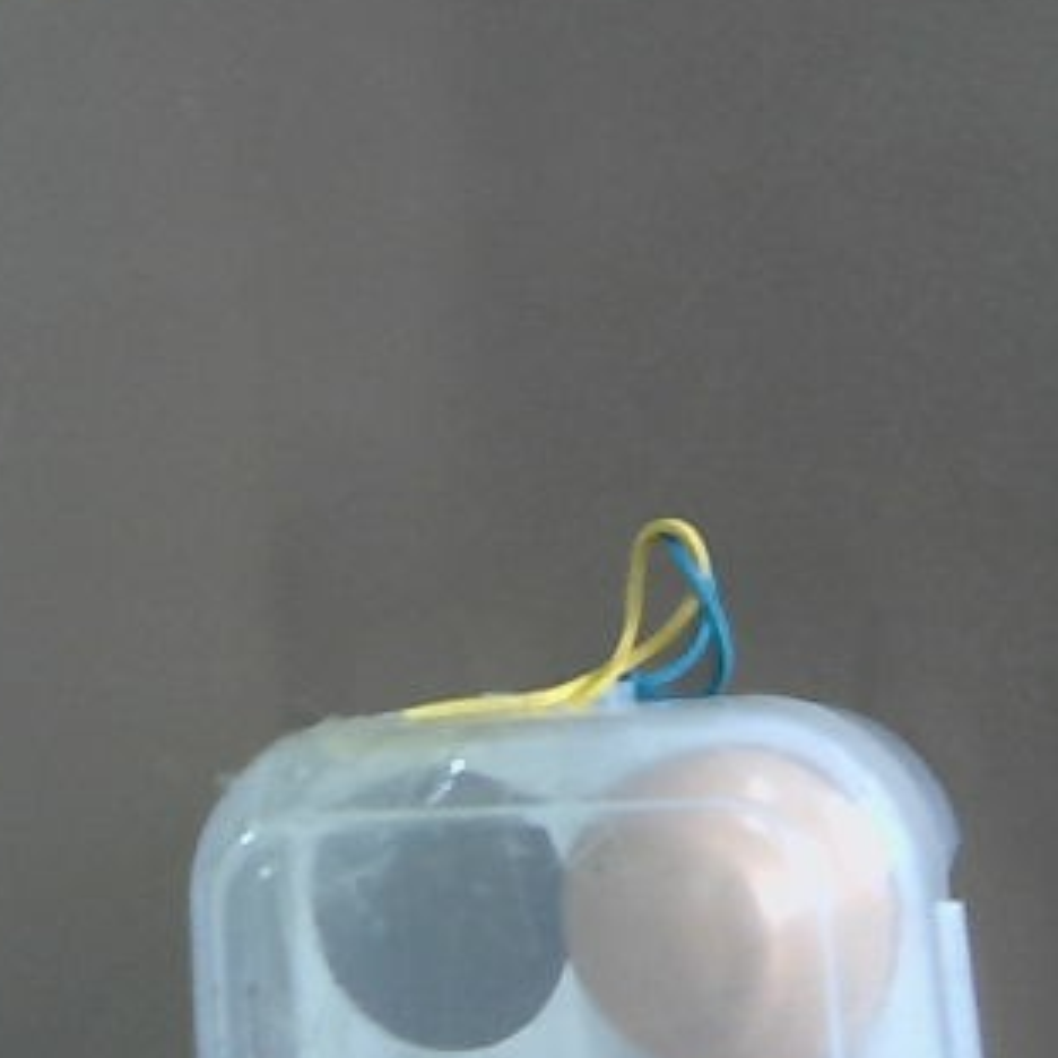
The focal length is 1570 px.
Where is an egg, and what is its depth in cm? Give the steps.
Location: (757, 927)
Edges: (644, 1050), (826, 776)
Apparent span = √((826 - 644)² + (1050 - 776)²) = 329 px
True span ≈ 4.4 cm
Distance from the camera = focal length × true span / apparent span = 1570 × 4.4 / 329 = 21.0 cm
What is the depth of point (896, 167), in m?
0.256
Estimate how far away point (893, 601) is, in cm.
24.9
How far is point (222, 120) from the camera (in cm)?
31.8
